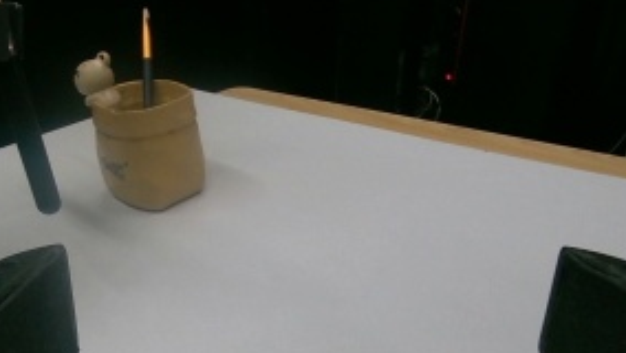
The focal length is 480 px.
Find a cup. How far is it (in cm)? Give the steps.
Location: (148, 146)
Edges: (97, 155), (199, 136)
Span in pixels = sqrt((199 - 97)**2 + (155 - 136)**2) = 104 px
Physical span ~ 7.6 cm
Depth = focal length * physical span / span in pixels = 480 * 7.6 / 104 = 35.1 cm
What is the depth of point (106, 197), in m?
0.378
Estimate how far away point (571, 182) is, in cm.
34.6
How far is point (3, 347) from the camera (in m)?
0.067
